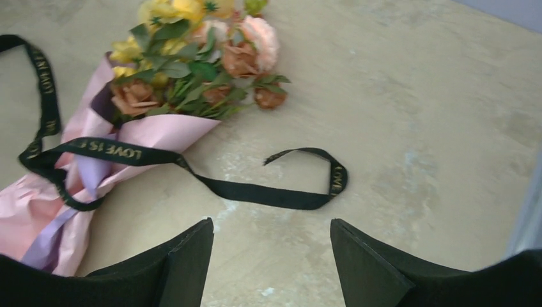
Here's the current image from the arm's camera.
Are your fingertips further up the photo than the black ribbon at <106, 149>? No.
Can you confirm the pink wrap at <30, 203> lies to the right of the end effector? No
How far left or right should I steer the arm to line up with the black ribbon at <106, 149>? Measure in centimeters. From here, 18.0 centimeters left.
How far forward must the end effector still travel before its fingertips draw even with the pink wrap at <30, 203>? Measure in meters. The pink wrap at <30, 203> is 0.114 meters ahead.
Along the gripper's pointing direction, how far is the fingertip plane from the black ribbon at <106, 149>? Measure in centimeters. Still 14.4 centimeters.
